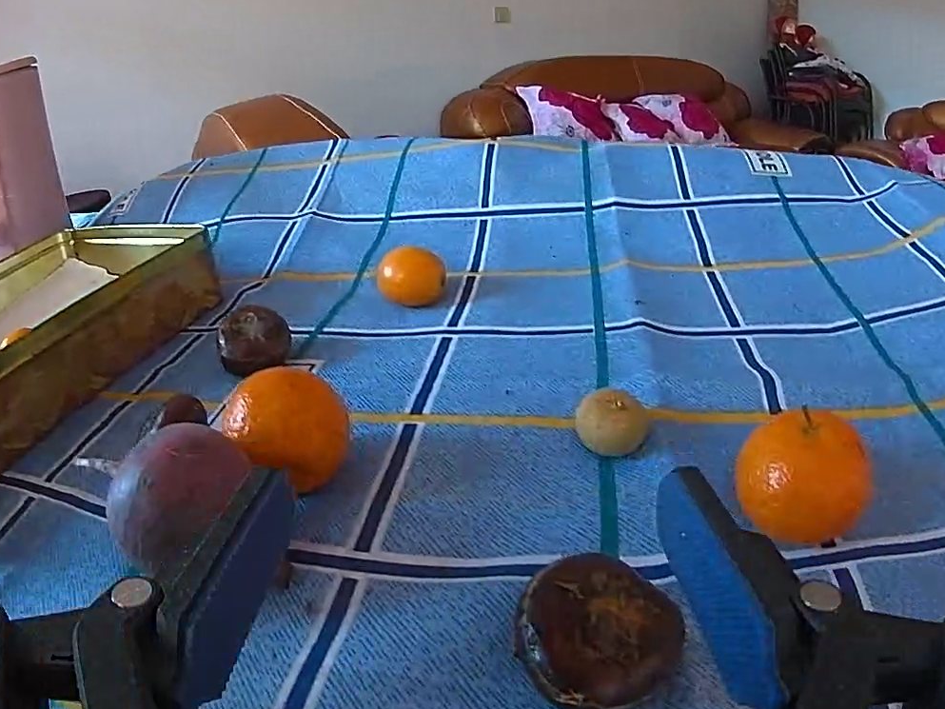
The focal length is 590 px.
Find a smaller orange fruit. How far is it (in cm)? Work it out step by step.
Pixel: (409, 275)
Opposite edges: (377, 276), (445, 276)
Span in the image = 445 − 377 = 68 px
Physical span ≈ 4.1 cm
Distance from the camera = focal length × physical span ÷ span in the image = 590 × 4.1 ÷ 68 = 35.6 cm
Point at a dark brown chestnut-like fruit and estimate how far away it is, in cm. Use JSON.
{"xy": [600, 636], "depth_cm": 11.5}
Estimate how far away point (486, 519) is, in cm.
18.7
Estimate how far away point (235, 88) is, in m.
2.293
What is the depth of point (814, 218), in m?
0.376
